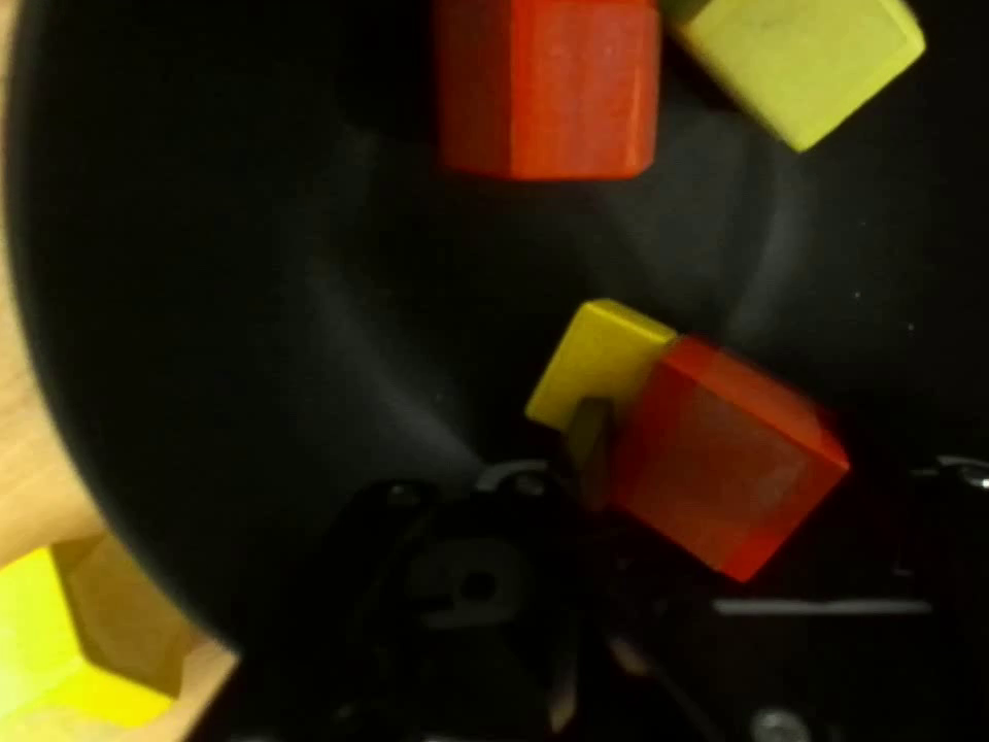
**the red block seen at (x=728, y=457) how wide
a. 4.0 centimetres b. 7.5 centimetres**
a

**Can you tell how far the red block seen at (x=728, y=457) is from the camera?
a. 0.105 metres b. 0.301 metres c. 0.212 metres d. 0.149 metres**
d

